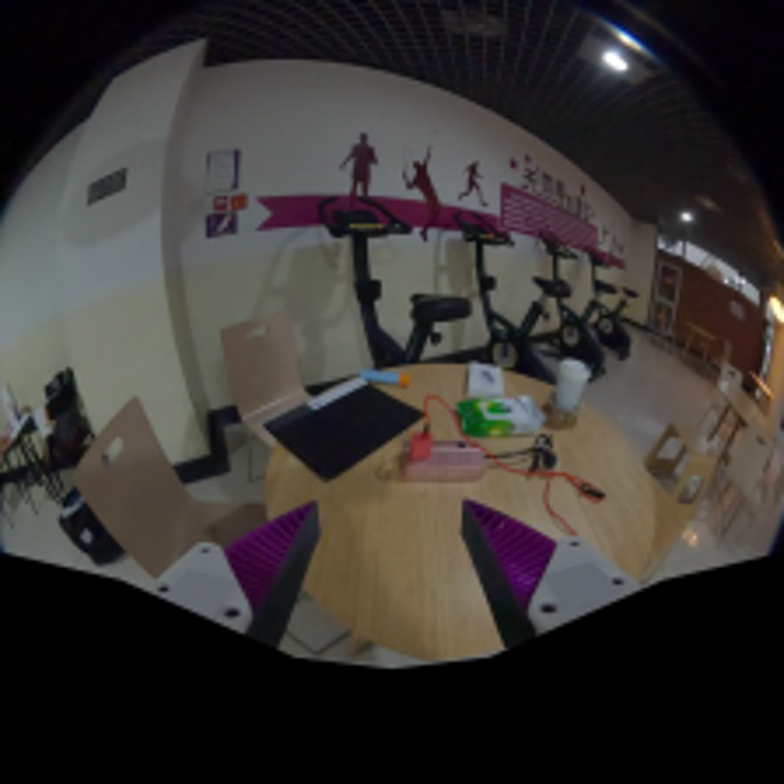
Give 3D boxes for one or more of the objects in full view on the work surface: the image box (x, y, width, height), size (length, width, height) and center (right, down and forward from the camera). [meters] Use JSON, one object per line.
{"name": "pink power strip", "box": [402, 441, 84, 42], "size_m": [0.162, 0.069, 0.035], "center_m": [0.099, 0.142, 0.581]}

